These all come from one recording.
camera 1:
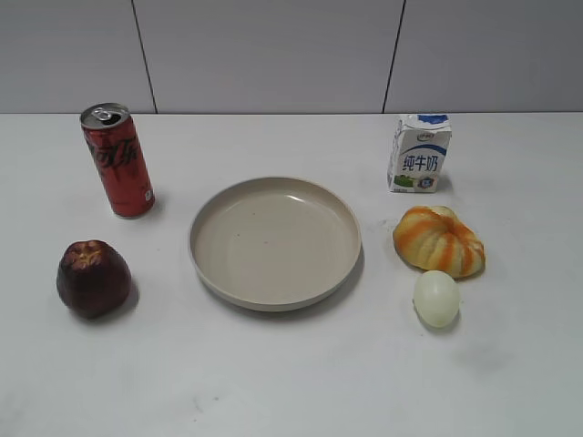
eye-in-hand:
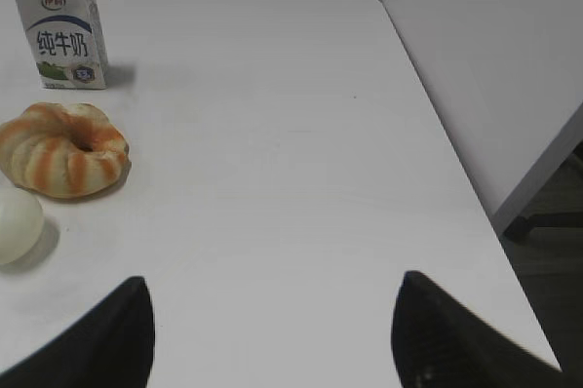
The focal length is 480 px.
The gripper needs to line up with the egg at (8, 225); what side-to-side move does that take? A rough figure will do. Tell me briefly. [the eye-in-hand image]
About 19 cm left.

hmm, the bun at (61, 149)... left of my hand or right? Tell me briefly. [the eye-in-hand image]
Left, no doubt.

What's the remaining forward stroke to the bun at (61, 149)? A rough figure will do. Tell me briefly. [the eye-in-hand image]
Close to 30 cm.

